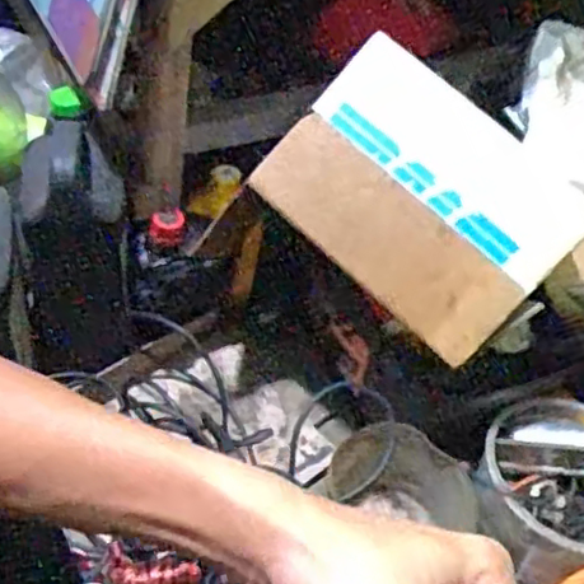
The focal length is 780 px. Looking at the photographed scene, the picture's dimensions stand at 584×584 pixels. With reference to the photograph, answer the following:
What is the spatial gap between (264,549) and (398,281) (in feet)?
1.64

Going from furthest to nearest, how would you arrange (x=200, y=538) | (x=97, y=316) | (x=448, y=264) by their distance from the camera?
(x=97, y=316)
(x=448, y=264)
(x=200, y=538)

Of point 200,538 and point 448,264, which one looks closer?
point 200,538

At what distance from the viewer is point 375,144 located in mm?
761

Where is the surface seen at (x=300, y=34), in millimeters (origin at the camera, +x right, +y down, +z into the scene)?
(9, -306, 938)

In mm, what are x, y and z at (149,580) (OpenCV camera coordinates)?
(-140, 282, 753)

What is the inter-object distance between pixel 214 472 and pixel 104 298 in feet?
2.24

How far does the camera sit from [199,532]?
1.008ft

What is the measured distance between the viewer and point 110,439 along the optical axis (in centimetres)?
31.9

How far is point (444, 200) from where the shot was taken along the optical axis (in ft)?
2.41

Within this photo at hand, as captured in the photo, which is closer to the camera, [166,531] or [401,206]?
[166,531]

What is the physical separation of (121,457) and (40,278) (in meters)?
0.65

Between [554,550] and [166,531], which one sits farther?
[554,550]

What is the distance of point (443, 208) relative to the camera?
2.405ft

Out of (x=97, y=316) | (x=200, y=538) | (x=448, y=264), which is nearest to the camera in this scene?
(x=200, y=538)

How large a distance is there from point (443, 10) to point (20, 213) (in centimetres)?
59.1

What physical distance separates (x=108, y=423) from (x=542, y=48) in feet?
2.80

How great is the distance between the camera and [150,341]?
1.00m

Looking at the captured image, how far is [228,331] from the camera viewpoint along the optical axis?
3.292 ft

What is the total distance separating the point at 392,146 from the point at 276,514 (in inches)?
20.96

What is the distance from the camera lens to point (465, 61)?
44.38 inches

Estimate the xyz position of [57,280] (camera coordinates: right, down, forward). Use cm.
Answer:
(-28.6, -1.4, 92.7)

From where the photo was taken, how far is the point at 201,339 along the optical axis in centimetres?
100.7
